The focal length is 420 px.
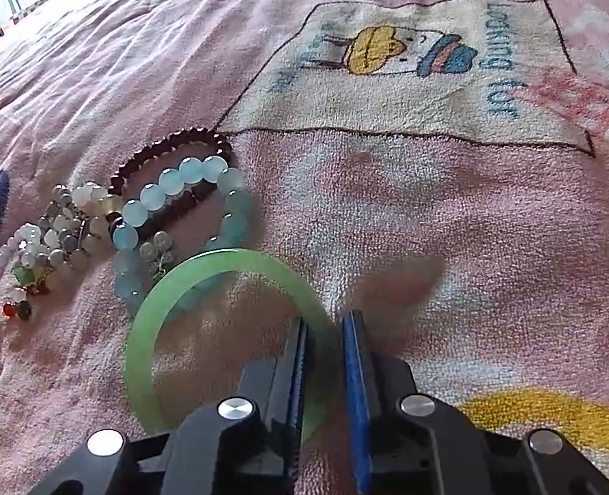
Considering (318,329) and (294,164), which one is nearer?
(318,329)

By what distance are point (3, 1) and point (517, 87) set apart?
11.149 ft

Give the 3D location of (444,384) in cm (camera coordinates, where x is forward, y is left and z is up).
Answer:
(10.8, -3.8, -3.9)

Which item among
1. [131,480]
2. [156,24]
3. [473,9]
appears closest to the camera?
[131,480]

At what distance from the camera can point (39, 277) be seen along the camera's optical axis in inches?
7.71

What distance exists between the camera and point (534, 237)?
0.126 metres

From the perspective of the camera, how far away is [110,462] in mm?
64

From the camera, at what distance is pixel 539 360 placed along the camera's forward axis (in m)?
0.102

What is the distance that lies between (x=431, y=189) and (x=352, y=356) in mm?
78

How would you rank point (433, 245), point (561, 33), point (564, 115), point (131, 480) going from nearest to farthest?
point (131, 480)
point (433, 245)
point (564, 115)
point (561, 33)

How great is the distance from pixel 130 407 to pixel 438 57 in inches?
9.08

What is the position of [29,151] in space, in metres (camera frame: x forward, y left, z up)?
(0.283, 0.226, 0.074)

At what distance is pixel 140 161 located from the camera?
21.0cm

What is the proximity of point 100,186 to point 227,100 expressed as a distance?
88mm

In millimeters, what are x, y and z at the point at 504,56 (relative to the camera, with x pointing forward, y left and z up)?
(197, -112, 106)

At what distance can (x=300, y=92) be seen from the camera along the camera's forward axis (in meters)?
0.216

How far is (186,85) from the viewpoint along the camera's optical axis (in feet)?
0.820

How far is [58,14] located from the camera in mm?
749

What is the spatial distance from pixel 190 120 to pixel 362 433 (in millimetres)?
197

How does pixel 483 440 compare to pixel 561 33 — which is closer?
pixel 483 440

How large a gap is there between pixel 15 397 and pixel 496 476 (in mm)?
193

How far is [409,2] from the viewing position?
0.273 m

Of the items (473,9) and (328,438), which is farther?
(473,9)
